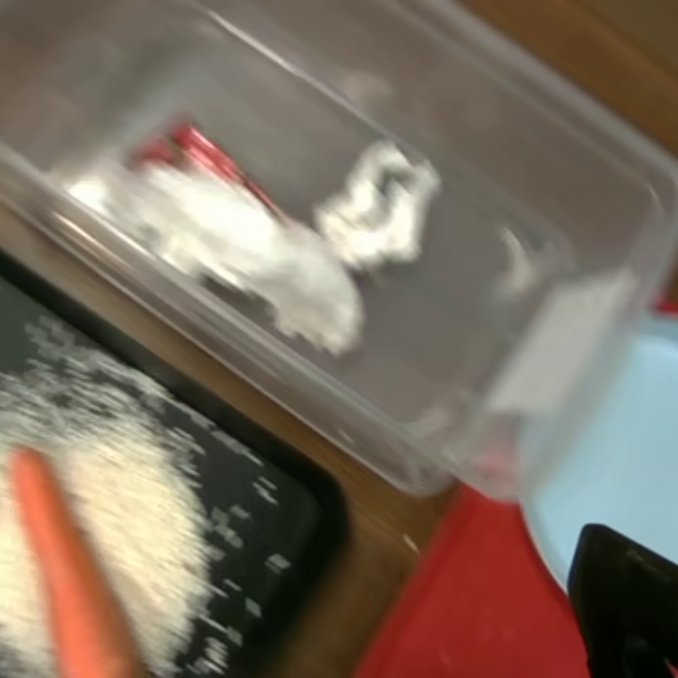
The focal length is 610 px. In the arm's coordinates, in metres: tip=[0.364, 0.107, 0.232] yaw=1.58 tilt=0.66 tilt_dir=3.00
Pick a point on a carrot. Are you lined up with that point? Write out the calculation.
Carrot: pixel (93, 639)
Spot straight below the gripper: (225, 487)
Error right in the picture ≈ -0.062 m
Error up in the picture ≈ -0.069 m
Picture right, in the arm's axes = (cos(yaw), sin(yaw)) = (cos(1.58), sin(1.58)) = (-0.009, 1.000)
Picture up, in the arm's axes = (-sin(yaw), cos(yaw)) = (-1.000, -0.009)
Move = error right × picture right + error up × picture up = -0.062 × (-0.009, 1.000) + (-0.069) × (-1.000, -0.009) = (0.070, -0.061) m
New position = tip + move = (0.364, 0.107) + (0.070, -0.061) = (0.434, 0.046) m
Length of the move = √(0.070² + (-0.061)²) = 0.093 m
Lined up (within 0.02 m)? 0.093 ≥ 0.02, so no
